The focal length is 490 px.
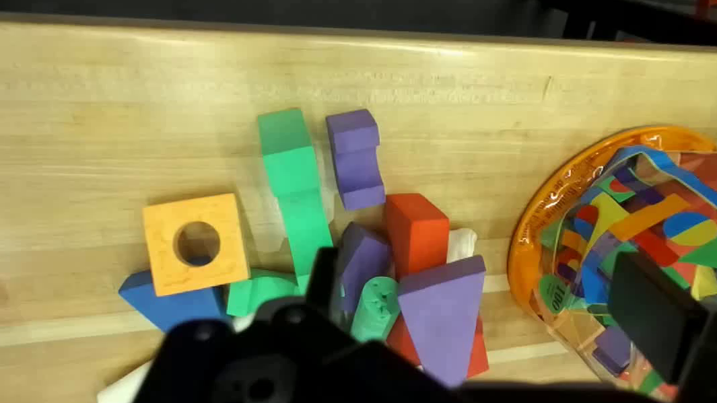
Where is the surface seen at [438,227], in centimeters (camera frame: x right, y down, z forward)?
(6.9, 2.2, 42.0)

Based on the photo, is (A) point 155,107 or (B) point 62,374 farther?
(B) point 62,374

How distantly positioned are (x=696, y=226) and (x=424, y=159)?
23.5cm

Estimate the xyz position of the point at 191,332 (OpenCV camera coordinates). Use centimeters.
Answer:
(-3.5, 2.7, 10.5)

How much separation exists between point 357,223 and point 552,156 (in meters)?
0.213

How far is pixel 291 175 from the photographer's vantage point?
363mm

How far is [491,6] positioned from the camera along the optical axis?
145.2 centimetres

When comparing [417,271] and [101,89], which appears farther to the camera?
[417,271]

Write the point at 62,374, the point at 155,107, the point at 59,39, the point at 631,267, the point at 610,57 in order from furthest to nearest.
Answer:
the point at 62,374
the point at 610,57
the point at 155,107
the point at 59,39
the point at 631,267

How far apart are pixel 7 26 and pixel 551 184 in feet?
1.553

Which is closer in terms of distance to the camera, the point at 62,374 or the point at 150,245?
the point at 150,245

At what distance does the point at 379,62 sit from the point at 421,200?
0.134m

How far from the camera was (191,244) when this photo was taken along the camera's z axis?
44.4 cm

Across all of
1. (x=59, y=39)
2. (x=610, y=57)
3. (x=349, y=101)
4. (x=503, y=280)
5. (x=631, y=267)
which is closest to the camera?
(x=631, y=267)

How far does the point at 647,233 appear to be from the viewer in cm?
39.8

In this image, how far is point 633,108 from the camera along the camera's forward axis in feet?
1.618

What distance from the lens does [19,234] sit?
420 millimetres

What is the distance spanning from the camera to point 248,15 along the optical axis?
1.336m

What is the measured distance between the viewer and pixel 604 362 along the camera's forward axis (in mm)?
531

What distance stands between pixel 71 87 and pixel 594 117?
0.461 meters

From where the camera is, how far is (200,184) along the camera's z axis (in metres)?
0.432

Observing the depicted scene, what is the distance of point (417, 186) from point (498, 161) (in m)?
0.087

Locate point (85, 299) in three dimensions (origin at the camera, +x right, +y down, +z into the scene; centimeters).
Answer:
(-24.8, 8.9, 46.3)
